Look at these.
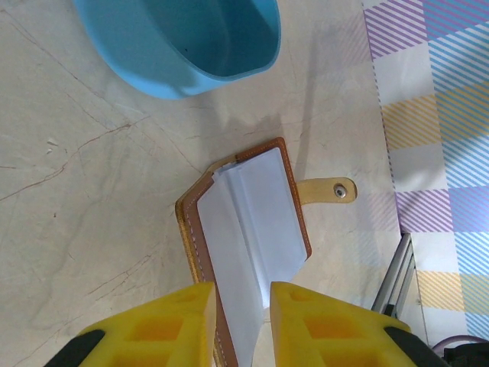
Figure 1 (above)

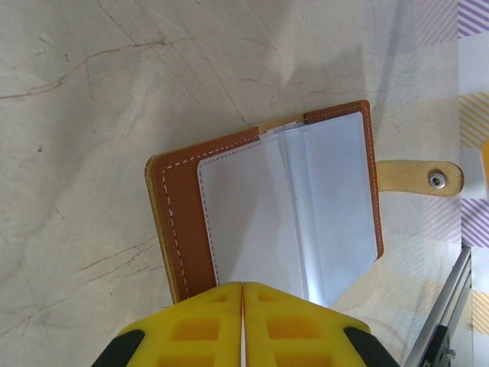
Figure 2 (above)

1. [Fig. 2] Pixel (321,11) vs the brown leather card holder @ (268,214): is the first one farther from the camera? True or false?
True
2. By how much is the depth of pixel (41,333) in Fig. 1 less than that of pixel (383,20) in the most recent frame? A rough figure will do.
121 mm
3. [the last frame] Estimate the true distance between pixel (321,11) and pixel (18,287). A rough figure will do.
184 mm
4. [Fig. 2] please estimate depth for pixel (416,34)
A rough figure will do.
287 mm
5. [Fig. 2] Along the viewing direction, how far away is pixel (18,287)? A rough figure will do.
74 mm
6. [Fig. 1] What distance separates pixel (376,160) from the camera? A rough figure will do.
465 mm
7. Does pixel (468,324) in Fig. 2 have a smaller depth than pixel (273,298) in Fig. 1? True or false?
False
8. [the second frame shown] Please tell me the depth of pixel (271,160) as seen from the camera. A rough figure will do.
125 mm
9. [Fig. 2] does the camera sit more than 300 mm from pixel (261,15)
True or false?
False
